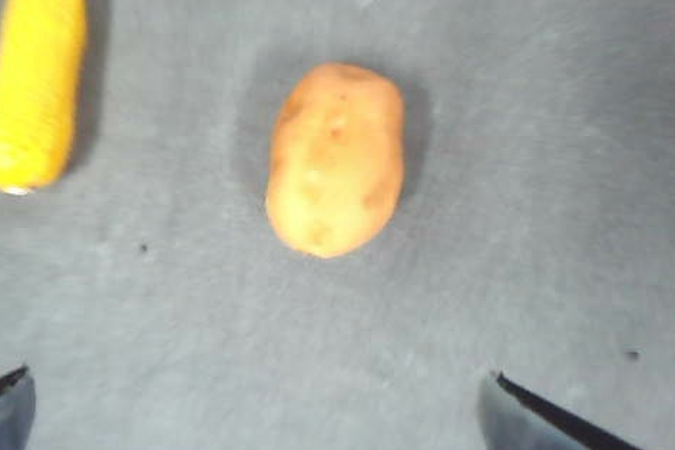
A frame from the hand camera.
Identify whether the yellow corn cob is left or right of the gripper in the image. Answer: Left, judging by the image.
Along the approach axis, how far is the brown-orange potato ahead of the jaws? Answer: About 6.5 inches along the axis.
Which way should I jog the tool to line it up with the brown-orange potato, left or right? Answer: Looks like right.
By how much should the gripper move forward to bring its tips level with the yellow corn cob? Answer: Still 8.9 inches.
